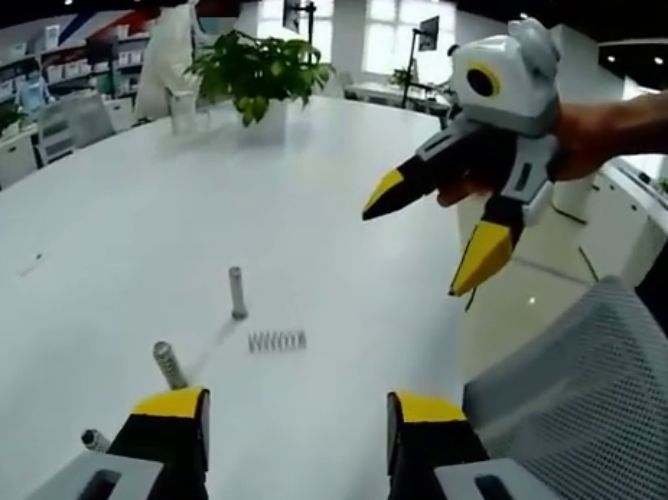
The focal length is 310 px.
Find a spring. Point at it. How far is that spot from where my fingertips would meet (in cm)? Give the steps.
Where the fingertips would meet: pixel (313, 397), depth: about 11.6 cm
Spring: pixel (287, 340), depth: about 27.8 cm
Ahead = object depth - fingertip depth = 27.8 - 11.6 = 16.2 cm
Right of the fingertips: about -1.9 cm
Down from the fingertips: about 2.2 cm
Total distance = sqrt(ahead^2 + right^2 + down^2) = sqrt(16.2^2 + (-1.9)^2 + 2.2^2) = 16.5 cm
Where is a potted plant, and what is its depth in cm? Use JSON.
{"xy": [261, 74], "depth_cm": 66.9}
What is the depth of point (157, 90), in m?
1.227
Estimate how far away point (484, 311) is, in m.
1.496
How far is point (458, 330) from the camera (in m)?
0.293
